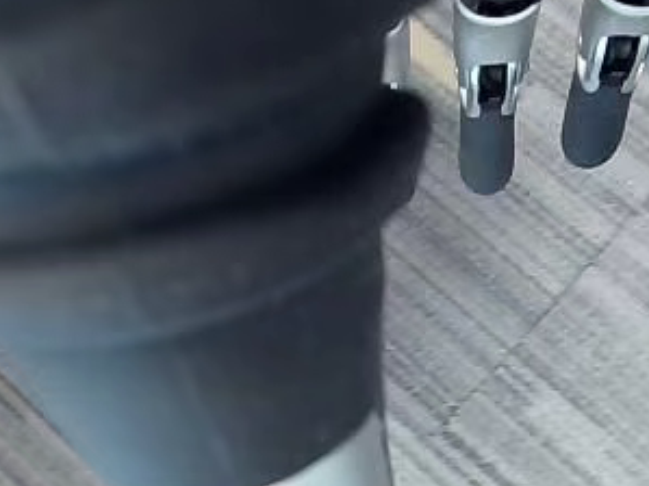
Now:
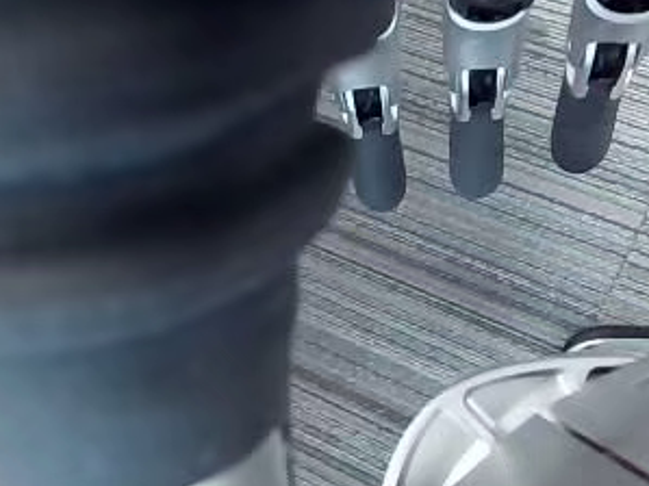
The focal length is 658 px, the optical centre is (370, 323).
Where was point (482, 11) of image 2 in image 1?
on the gripper
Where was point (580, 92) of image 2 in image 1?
on the gripper
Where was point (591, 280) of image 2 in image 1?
[464, 374]
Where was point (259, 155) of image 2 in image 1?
on the gripper
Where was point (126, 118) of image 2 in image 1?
on the gripper
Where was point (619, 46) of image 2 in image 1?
on the gripper
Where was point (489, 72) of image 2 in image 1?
on the gripper
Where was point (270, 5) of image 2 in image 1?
on the gripper
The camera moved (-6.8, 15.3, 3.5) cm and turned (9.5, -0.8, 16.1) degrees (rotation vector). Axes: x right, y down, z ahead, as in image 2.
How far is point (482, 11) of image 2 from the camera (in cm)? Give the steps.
Same point in image 1: it moves with the camera, so can't triangulate
Estimated depth ≈ 14.7 cm
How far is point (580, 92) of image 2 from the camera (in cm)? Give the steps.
Same point in image 1: it moves with the camera, so can't triangulate
Estimated depth ≈ 17.3 cm
